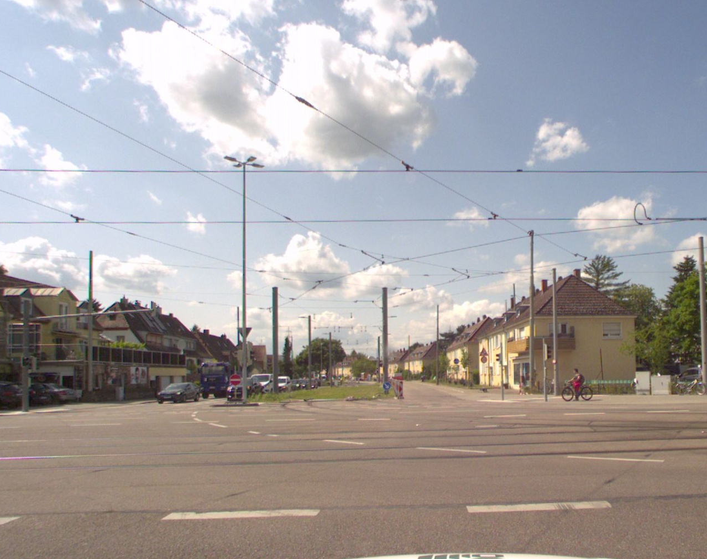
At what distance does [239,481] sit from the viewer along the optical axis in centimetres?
741

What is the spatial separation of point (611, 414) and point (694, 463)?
9268 millimetres

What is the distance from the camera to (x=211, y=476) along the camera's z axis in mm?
7843

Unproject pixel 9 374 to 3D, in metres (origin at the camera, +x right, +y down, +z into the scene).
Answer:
(-24.01, 7.06, 43.26)

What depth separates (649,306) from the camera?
72.9 meters

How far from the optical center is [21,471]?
31.2ft

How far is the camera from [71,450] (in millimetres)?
12124

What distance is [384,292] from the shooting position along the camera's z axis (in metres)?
44.0

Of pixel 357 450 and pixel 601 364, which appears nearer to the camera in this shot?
pixel 357 450

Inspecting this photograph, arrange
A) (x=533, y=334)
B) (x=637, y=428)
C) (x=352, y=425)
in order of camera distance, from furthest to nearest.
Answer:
(x=533, y=334)
(x=352, y=425)
(x=637, y=428)

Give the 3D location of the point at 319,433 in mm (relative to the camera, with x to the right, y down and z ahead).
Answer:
(-756, 3789, 13314)

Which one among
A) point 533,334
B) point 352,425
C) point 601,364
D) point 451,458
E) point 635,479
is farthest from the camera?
point 601,364

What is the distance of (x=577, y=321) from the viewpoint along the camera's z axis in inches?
1676

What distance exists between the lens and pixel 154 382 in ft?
182

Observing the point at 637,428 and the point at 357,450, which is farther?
the point at 637,428

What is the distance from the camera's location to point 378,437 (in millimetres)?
12053

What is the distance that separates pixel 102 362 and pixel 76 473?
40.6 m

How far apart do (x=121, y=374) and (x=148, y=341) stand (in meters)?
20.4

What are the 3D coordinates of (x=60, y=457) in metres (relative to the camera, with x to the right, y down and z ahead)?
(-5.45, 3.42, 11.14)

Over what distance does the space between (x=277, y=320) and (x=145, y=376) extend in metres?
16.9

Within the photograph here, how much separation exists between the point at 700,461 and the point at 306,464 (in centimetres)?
612

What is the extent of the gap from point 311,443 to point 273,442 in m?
0.92
